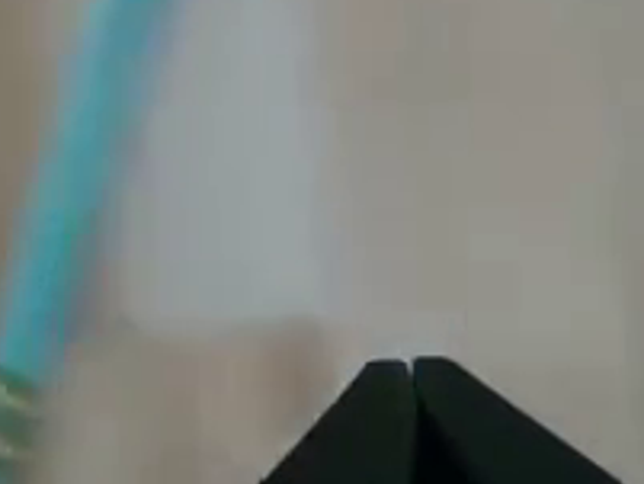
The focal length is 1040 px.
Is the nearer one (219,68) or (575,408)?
(575,408)

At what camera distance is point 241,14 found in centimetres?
16.4

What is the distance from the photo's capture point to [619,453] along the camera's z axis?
0.458 feet

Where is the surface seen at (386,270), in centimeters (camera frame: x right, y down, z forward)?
(0.9, 0.4, 15.1)

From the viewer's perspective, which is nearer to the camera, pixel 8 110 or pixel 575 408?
pixel 575 408

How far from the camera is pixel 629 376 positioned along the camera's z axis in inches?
5.57

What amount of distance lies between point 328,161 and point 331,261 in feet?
0.050

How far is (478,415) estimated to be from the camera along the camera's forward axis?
3.55 inches

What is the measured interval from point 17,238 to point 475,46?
0.077m

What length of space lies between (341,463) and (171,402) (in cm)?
7.6

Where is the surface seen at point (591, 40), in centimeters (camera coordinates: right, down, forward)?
(4.0, -3.0, 15.3)

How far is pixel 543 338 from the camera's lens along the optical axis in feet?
0.475

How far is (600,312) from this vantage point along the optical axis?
0.473ft

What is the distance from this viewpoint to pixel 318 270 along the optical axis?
152 millimetres

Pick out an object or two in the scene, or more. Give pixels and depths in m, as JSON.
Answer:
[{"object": "pencil", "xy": [110, 62], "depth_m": 0.166}]

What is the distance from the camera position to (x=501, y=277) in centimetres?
14.8

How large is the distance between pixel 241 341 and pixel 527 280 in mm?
42
